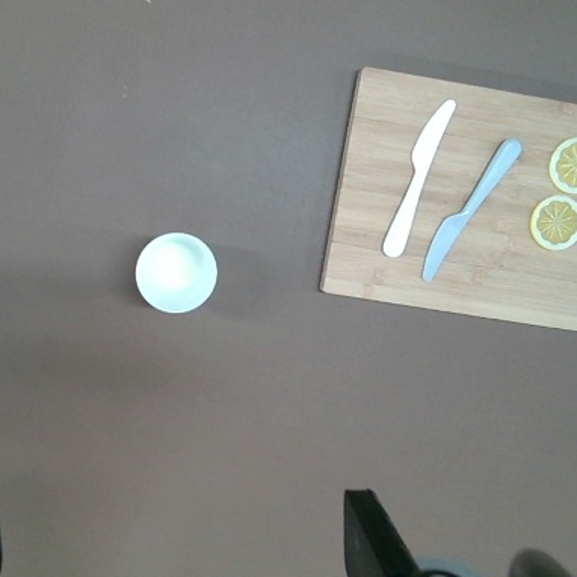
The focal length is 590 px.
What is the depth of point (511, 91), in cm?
61.7
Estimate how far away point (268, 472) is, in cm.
66.6
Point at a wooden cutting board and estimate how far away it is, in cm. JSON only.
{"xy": [497, 274], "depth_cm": 63.3}
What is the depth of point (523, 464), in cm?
67.3
